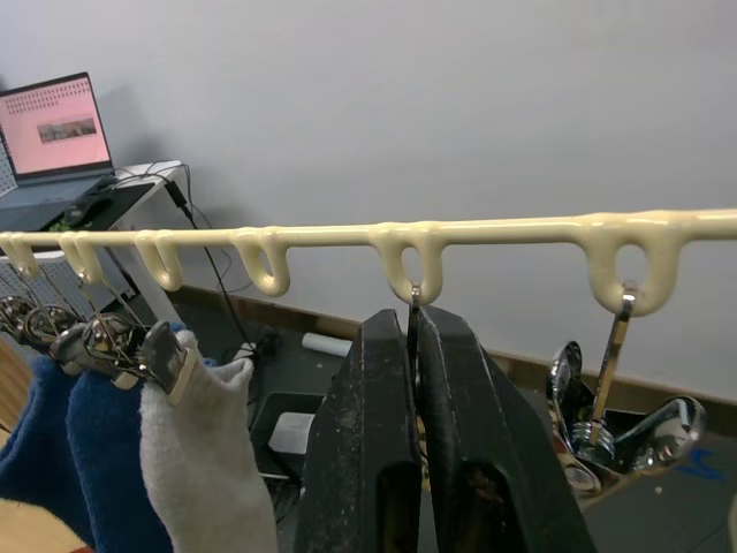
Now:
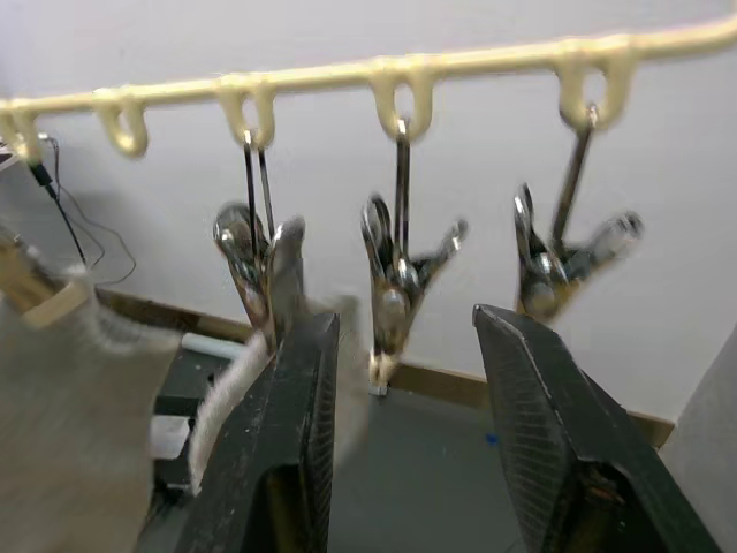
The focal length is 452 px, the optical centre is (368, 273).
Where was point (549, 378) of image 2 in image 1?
on the gripper
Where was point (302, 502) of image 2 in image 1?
on the gripper
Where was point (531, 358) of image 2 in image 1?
on the gripper
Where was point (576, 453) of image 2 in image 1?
on the gripper
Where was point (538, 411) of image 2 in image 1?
on the gripper
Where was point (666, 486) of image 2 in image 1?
on the gripper
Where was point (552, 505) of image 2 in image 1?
on the gripper
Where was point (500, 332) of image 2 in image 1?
on the gripper
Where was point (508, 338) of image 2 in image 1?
on the gripper
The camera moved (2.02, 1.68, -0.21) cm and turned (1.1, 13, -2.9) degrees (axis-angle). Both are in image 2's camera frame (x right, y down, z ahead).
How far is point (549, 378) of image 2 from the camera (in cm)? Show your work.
Same point in image 1: it moves with the camera, so can't triangulate
Estimated depth ~ 7.0 cm
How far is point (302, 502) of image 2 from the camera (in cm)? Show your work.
Same point in image 1: it moves with the camera, so can't triangulate
Estimated depth ~ 6.2 cm
